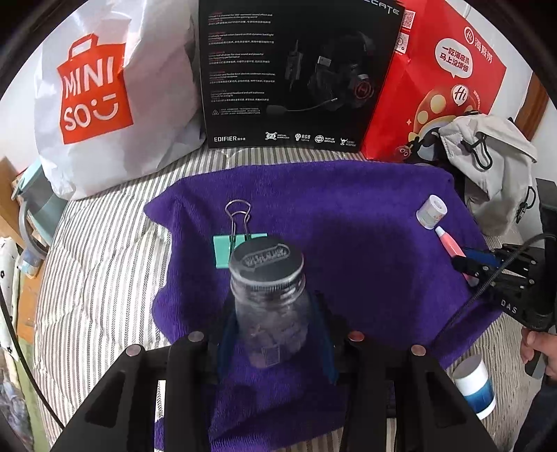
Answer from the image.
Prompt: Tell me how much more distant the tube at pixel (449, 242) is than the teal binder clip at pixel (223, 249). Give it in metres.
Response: 0.029 m

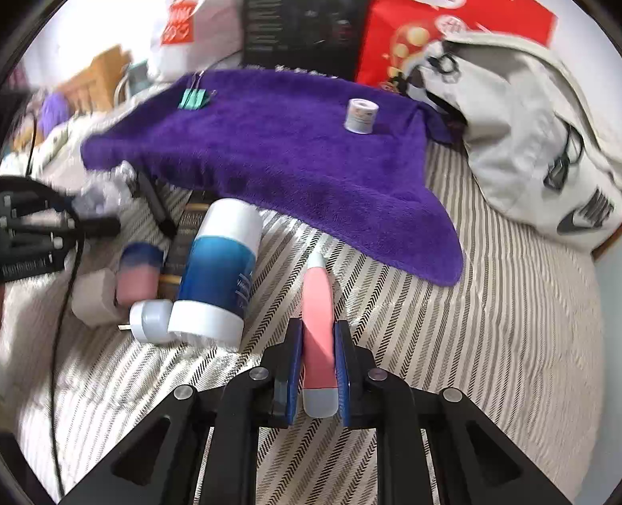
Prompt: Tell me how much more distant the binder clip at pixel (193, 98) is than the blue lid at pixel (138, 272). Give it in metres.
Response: 0.136 m

